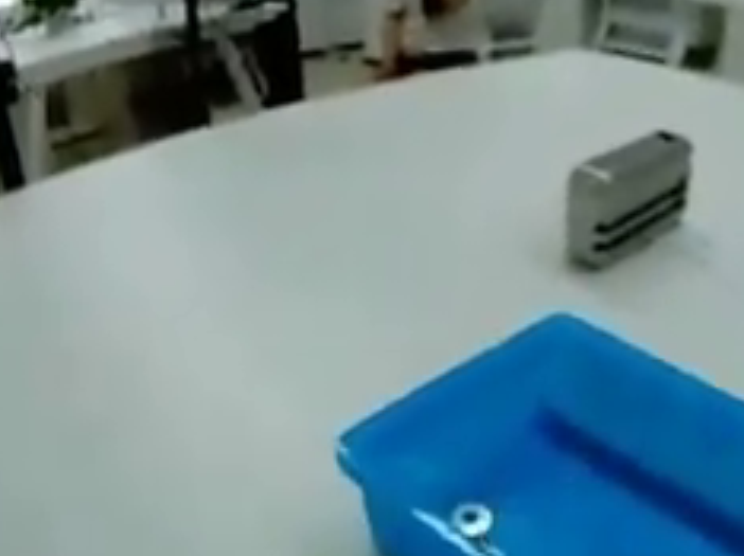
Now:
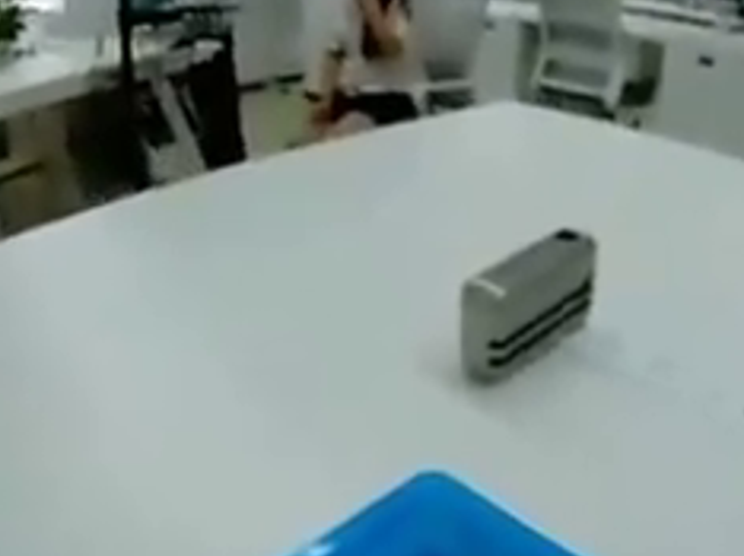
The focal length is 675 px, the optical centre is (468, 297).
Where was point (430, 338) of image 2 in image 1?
[529, 232]
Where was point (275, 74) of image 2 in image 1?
[334, 42]
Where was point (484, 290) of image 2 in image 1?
[592, 175]
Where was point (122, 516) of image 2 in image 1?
[224, 384]
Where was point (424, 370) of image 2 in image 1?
[525, 255]
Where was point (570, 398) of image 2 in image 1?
[672, 285]
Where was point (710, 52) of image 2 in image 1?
out of view
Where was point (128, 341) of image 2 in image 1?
[223, 238]
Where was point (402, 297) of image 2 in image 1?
[498, 200]
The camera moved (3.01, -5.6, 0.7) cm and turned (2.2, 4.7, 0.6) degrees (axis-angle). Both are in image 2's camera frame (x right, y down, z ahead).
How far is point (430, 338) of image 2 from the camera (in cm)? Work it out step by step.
Same point in image 1: (529, 232)
Lens distortion: small
Corrected for the turn = (529, 232) rotated by (-2.2, -4.7, -0.6) degrees = (473, 258)
Disparity in y = 258 - 338 = -80 px
Pixels from centre = 258 - 297 = -39 px
Depth = (focal length * move down - pixels from centre * move ahead) / disparity = (675 * (-5.6) - (-39) * 0.7) / (-80) = (-3780 - (-27.3)) / (-80) = -3752.7 / (-80) = 46.9 cm
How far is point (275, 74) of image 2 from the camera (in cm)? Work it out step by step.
Same point in image 1: (334, 42)
Lens distortion: too large to triangulate
Depth ≈ 488.0 cm
